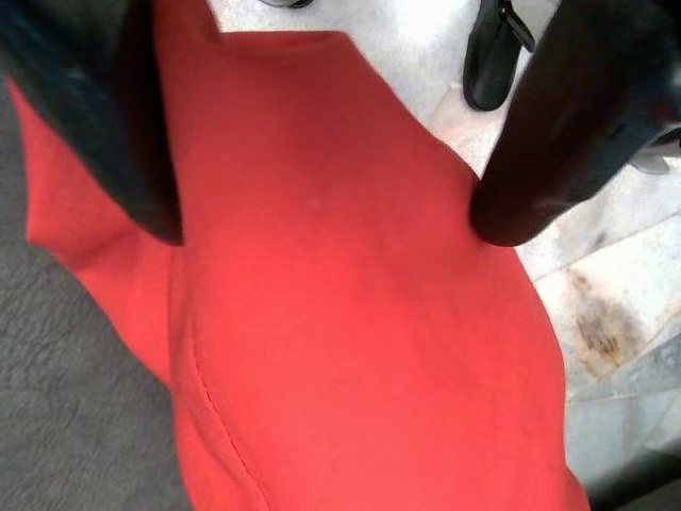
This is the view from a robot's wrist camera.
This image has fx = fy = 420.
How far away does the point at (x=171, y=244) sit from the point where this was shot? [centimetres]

8.7 centimetres

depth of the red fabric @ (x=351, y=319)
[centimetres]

7.5 centimetres

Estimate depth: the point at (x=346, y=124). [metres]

0.077 metres

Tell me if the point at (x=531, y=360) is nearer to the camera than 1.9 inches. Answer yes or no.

no

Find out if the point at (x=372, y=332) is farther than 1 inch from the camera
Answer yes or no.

yes

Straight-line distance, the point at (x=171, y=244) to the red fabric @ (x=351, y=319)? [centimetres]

4.1 centimetres

